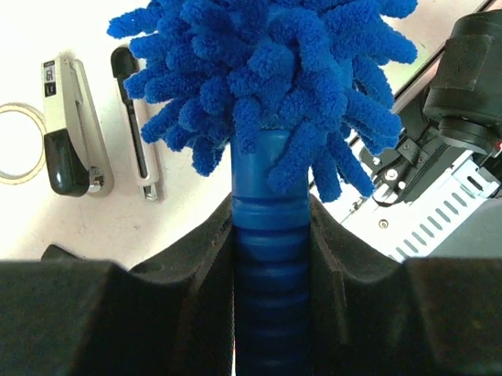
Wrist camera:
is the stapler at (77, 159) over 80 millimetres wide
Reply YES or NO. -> NO
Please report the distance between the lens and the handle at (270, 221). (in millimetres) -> about 106 millimetres
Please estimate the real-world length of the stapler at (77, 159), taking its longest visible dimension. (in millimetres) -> about 143 millimetres
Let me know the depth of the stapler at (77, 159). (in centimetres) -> about 35.4 centimetres
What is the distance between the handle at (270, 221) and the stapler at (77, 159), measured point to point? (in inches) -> about 12.4 inches
